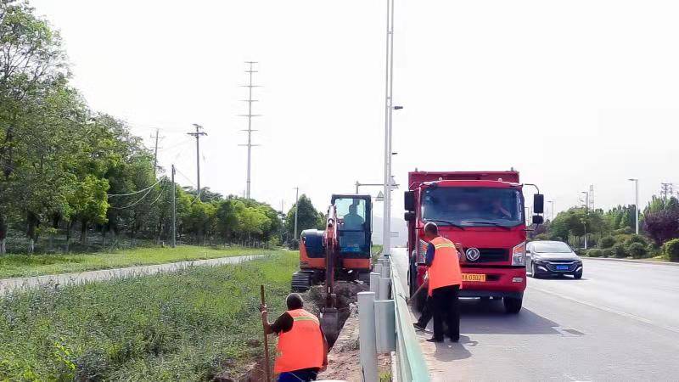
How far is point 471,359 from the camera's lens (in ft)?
30.7

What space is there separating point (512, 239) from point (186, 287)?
31.2 ft

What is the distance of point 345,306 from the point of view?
68.5 feet

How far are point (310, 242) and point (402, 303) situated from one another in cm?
1491

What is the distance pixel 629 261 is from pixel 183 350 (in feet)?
139

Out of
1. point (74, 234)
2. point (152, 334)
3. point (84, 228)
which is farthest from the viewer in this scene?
point (74, 234)

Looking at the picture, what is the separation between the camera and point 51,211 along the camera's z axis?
3797 centimetres

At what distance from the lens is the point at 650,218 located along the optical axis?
2111 inches

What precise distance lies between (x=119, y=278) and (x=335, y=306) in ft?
20.8

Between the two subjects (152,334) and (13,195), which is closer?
(152,334)

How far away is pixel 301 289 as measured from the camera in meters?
21.8

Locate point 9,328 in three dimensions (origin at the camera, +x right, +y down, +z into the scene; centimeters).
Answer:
(-522, 217, 1070)

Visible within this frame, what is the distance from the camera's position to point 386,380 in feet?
26.7

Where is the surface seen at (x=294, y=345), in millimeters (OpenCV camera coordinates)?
(-525, 1792, 7820)

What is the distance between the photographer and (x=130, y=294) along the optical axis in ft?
49.9

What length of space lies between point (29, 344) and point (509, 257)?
8.49m

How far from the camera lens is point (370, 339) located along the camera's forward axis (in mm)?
7188

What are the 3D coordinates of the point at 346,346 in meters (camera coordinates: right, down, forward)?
(0.14, 2.92, 12.66)

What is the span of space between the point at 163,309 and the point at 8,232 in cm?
5088

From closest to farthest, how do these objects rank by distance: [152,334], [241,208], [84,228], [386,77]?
1. [152,334]
2. [386,77]
3. [84,228]
4. [241,208]

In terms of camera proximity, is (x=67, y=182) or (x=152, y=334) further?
(x=67, y=182)

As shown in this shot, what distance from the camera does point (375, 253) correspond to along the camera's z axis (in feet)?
199
